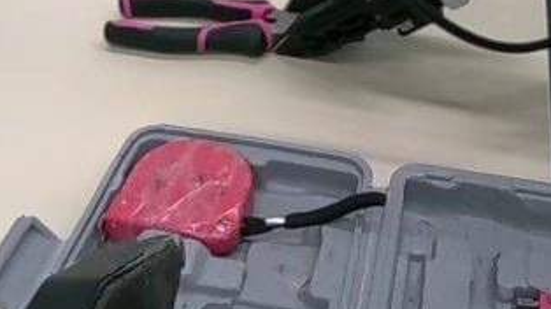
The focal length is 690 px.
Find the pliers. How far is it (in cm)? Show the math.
Position in the image: (246, 27)
Opposite edges: (115, 20), (287, 27)
Apparent size = √((287 − 115)² + (27 − 20)²) = 172 px
Physical size ≈ 10.4 cm
Depth = focal length × physical size ÷ apparent size = 690 × 10.4 ÷ 172 = 41.7 cm
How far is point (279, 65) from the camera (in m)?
0.416
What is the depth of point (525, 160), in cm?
37.1
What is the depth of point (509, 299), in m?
0.290
